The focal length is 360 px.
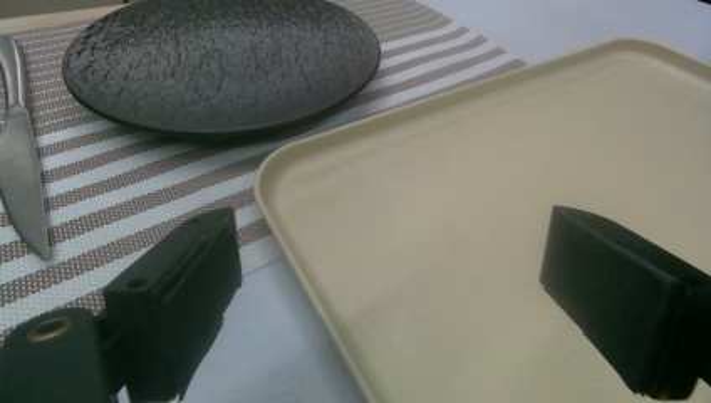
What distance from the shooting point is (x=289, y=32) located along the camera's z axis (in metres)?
0.29

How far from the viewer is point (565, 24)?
39.4 cm

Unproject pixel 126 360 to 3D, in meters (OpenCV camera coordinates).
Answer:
(-0.039, 0.027, 0.062)

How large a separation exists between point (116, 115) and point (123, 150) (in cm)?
2.2

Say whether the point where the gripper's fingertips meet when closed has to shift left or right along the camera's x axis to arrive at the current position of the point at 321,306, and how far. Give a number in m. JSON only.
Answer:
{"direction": "left", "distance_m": 0.024}

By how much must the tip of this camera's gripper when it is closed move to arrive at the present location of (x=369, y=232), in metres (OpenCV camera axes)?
(-0.003, 0.009, 0.069)

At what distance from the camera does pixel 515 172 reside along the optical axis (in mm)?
220

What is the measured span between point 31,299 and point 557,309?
0.23 meters

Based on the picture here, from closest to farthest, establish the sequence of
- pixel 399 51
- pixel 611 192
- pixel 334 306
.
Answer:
1. pixel 334 306
2. pixel 611 192
3. pixel 399 51

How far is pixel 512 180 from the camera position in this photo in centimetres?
21.5

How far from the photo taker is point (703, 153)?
25.4 cm

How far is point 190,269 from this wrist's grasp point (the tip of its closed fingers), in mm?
60

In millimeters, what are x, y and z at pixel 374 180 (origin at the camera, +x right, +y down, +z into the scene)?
(12, -11, 204)

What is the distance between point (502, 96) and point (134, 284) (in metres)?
0.27

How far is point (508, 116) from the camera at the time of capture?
25.6 centimetres

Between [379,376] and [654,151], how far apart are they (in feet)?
0.82

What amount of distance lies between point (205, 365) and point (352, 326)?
59 mm

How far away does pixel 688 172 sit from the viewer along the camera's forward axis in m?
0.24

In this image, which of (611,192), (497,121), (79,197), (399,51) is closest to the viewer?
(79,197)

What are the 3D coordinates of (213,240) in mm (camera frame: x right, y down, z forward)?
(-31, 9, 79)

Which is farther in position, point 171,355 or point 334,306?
point 334,306

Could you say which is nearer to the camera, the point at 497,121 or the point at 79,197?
the point at 79,197

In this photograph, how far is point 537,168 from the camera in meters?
0.23

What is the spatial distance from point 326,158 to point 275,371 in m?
0.12

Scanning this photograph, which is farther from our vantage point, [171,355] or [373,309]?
[373,309]

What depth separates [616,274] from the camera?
0.236ft

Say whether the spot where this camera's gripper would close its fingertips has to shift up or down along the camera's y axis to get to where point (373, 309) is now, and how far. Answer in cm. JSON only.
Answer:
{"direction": "down", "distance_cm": 4.0}
